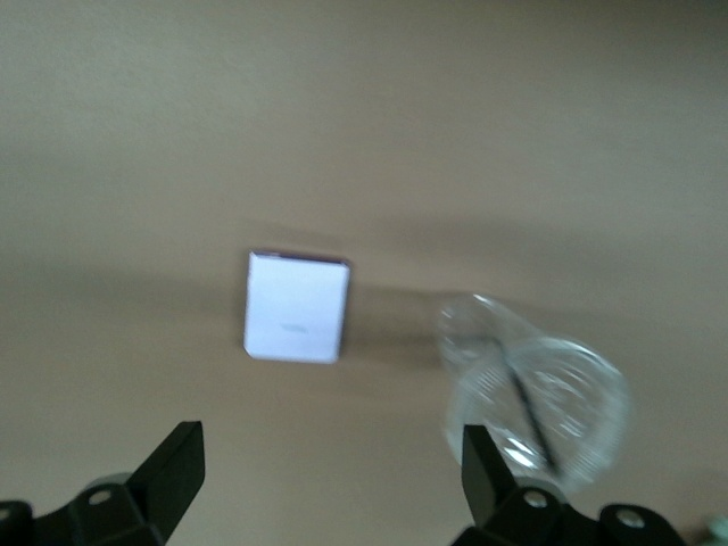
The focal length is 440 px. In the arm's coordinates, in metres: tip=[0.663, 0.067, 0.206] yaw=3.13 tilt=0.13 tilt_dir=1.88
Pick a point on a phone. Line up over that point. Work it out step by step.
Phone: at (296, 308)
Where the gripper would land: (340, 291)
Offset right in the image ≈ -0.036 m
Offset up in the image ≈ -0.013 m
Image right, in the arm's axes = (cos(yaw), sin(yaw)) = (cos(3.13), sin(3.13)) = (-1.000, 0.012)
Image up, in the arm's axes = (-sin(yaw), cos(yaw)) = (-0.012, -1.000)
Move = offset right × image right + offset up × image up = -0.036 × (-1.000, 0.012) + (-0.013) × (-0.012, -1.000) = (0.036, 0.013) m
New position = tip + move = (0.663, 0.067) + (0.036, 0.013) = (0.699, 0.080) m
Length of the move = √(0.036² + 0.013²) = 0.038 m
Lined up before the move (within 0.02 m)? 0.038 ≥ 0.02, so no
